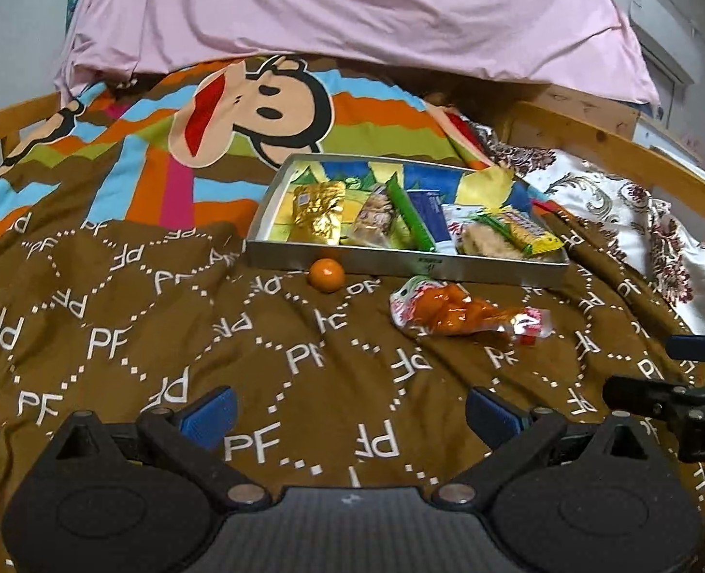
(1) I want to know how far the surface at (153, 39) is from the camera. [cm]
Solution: 62.4 cm
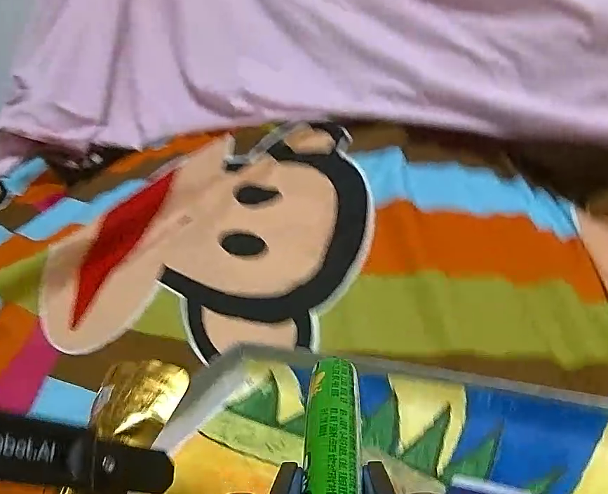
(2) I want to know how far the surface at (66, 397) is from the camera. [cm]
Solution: 35.4 cm
